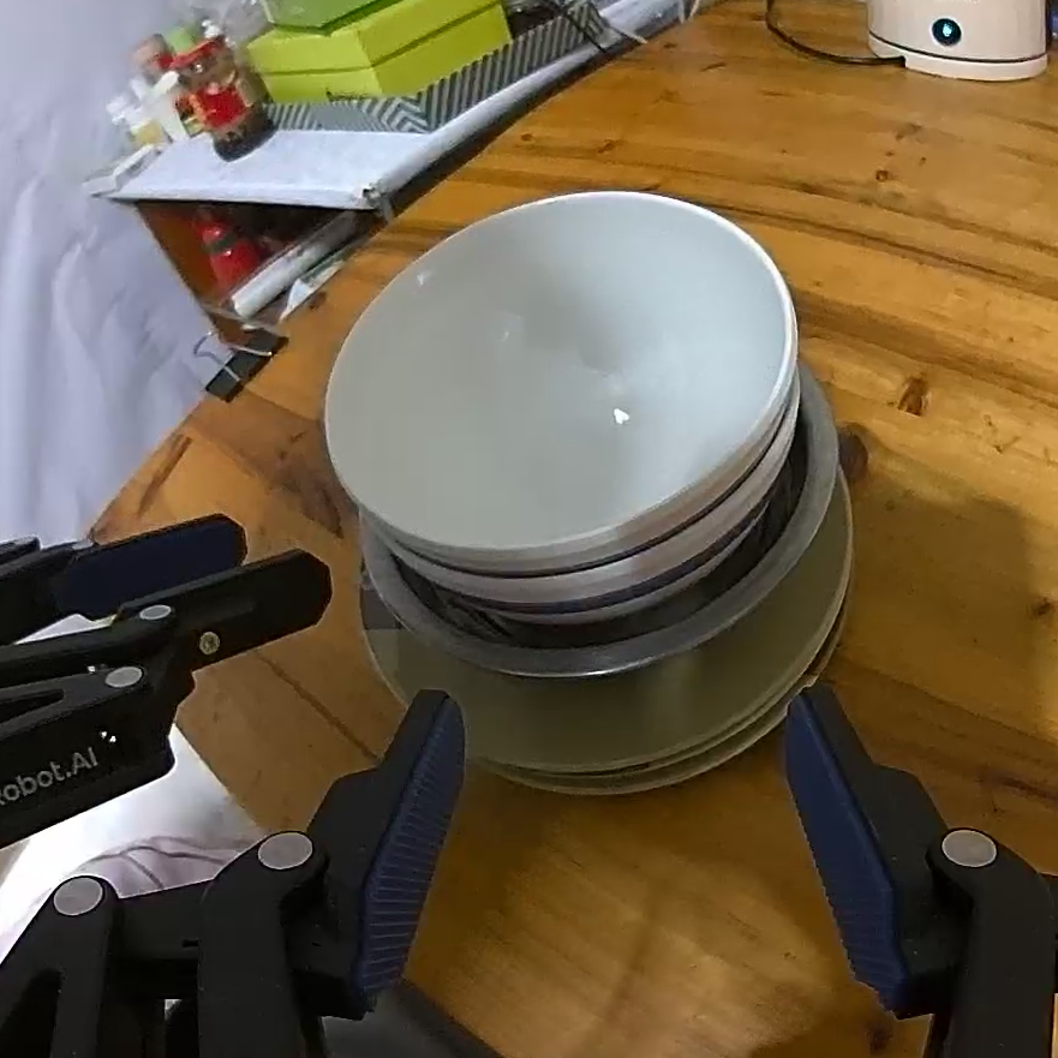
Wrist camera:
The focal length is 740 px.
Question: For my lab report, what is the width of the white bowl at (x=575, y=371) (centimetres)? Roughly is fine. Reply in plain English.
Answer: The white bowl at (x=575, y=371): about 11 cm.

Question: Find the distance between the white kettle and the camera. In centimetres, please. Roughly is fine. Reply in plain English.
Answer: Approximately 39 cm.

Question: How much distance separates the camera from the white bowl at (x=575, y=371) (centimetres)? Roughly is fine. Reply in plain English.
Answer: The white bowl at (x=575, y=371) sits about 21 cm away.

